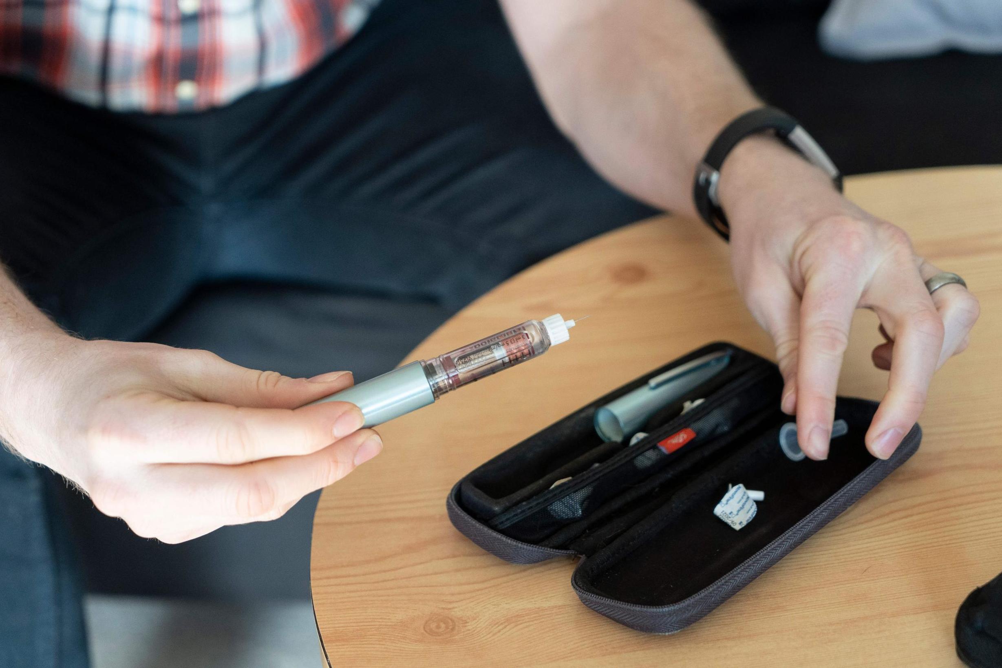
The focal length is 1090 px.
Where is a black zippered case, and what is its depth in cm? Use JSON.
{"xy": [667, 495], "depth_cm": 48.3}
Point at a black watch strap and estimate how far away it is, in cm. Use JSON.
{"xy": [731, 140], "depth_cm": 59.5}
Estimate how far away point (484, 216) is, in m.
0.82
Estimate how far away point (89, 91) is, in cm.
77.8
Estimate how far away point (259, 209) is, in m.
0.81
